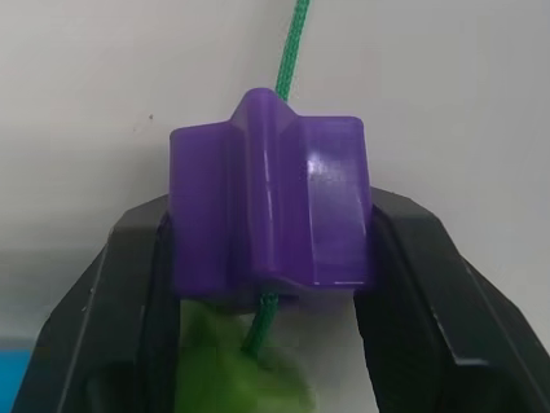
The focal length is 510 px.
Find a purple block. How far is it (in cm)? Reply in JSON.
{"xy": [272, 198], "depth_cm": 7.3}
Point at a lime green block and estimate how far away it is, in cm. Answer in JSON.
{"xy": [240, 405], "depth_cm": 7.8}
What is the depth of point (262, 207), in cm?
7.2
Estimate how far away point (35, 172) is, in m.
0.107
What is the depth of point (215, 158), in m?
0.085
